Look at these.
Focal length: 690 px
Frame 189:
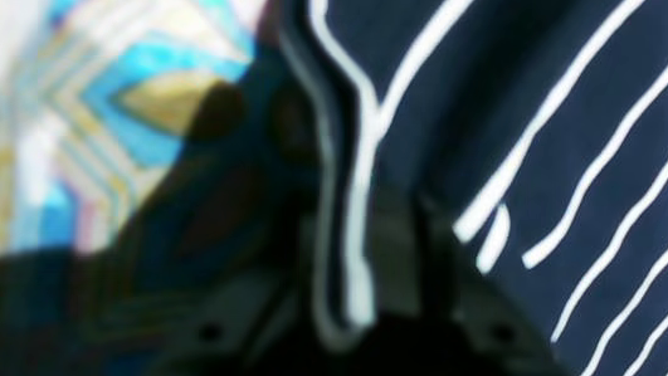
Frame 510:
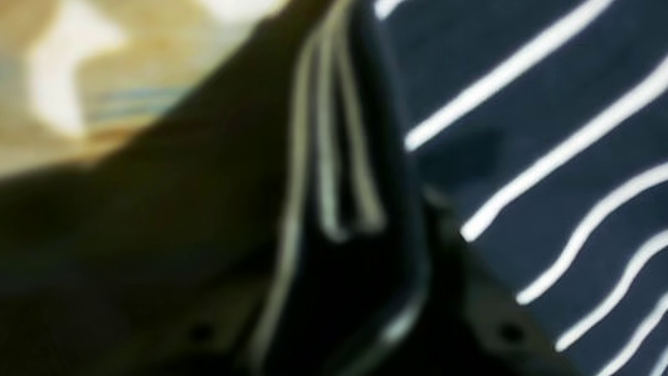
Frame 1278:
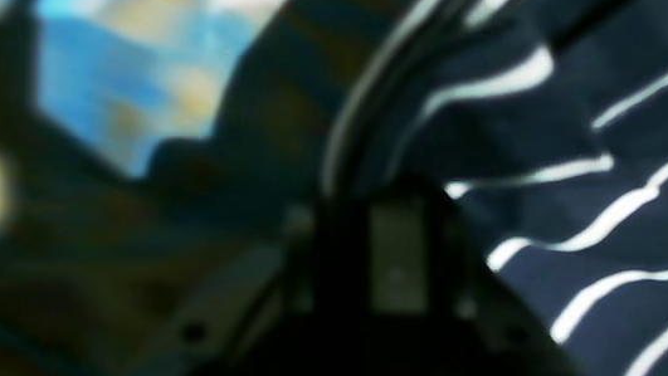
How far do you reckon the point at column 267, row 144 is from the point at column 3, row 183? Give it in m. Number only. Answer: 0.049
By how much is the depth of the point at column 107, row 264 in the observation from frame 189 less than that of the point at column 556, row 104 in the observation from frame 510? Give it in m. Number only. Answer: 0.042
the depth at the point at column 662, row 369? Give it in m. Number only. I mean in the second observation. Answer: 0.206
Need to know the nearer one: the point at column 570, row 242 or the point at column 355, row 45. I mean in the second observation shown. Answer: point at column 355, row 45
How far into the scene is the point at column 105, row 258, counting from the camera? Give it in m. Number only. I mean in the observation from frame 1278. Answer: 0.138
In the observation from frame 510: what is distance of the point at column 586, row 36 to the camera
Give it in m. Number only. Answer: 0.142
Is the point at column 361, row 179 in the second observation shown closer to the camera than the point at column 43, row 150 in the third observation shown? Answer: yes
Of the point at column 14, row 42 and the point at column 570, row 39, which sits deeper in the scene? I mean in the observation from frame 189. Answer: point at column 570, row 39
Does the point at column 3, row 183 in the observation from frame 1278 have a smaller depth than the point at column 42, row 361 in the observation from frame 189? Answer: no
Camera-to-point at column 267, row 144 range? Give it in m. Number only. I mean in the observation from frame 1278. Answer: 0.139
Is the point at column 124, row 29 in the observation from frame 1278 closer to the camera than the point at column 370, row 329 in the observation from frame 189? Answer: no
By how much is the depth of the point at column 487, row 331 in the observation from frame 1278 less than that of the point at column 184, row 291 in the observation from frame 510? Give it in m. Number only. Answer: 0.034
